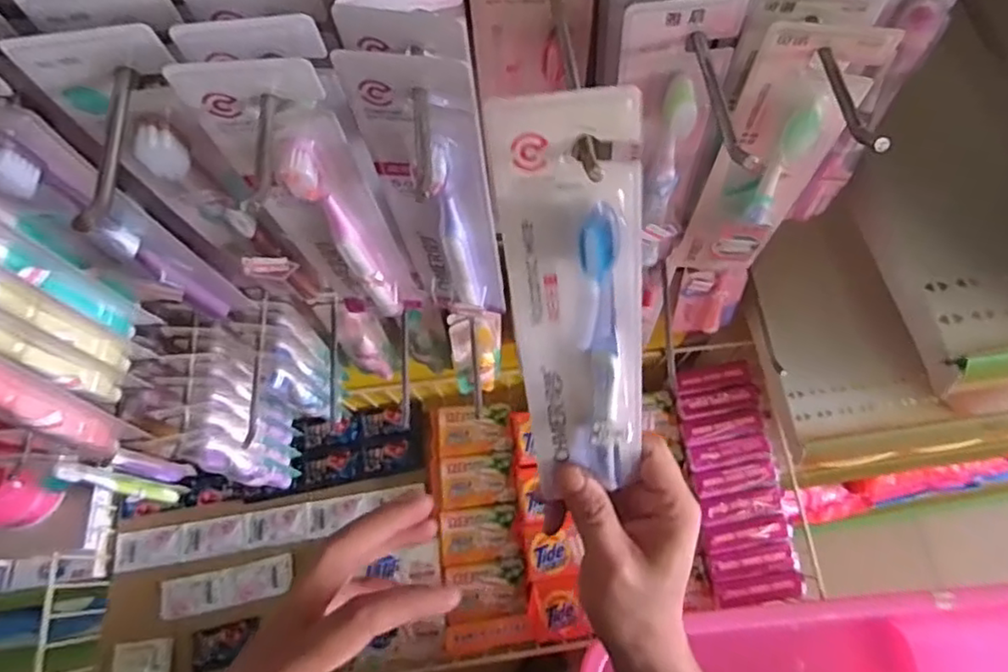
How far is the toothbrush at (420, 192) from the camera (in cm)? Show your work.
Edges: (397, 54), (498, 314)
Physical span parallel to the image plane: about 14.3 cm
Span in pixels = sqrt((498 - 397)^2 + (314 - 54)^2) = 279 px
Focal length: about 640 px
Distance = focal length * physical span / span in pixels = 640 * 14.3 / 279 = 32.8 cm
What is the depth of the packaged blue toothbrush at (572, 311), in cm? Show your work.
Edges: (544, 93), (549, 485)
Physical span parallel to the image plane: about 17.8 cm
Span in pixels = sqrt((549 - 544)^2 + (485 - 93)^2) = 392 px
Distance = focal length * physical span / span in pixels = 640 * 17.8 / 392 = 29.1 cm
